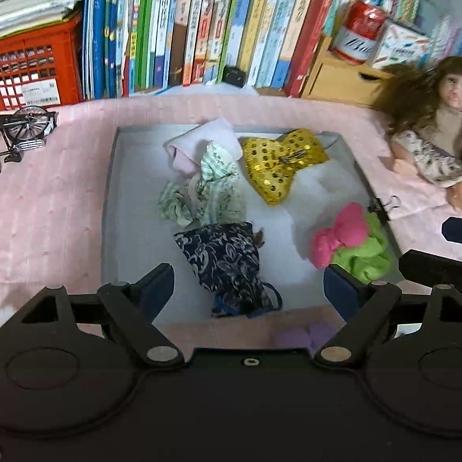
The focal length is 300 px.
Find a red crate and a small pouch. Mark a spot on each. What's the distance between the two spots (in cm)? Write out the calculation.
Red crate: pixel (33, 65), depth ~ 29.2 cm
Small pouch: pixel (223, 255), depth ~ 24.3 cm
Offset across the image ~ 35.4 cm
Depth offset = 29.2 - 24.3 = 4.9 cm
Total distance = sqrt(offset across the image**2 + depth offset**2) = sqrt(35.4**2 + 4.9**2) = 35.7 cm
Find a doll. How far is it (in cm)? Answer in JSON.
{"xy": [445, 125], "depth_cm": 41.4}
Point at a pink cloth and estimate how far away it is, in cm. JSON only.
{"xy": [27, 228], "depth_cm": 24.2}
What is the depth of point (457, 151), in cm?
42.1
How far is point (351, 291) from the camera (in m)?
0.106
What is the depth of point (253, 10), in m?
0.395
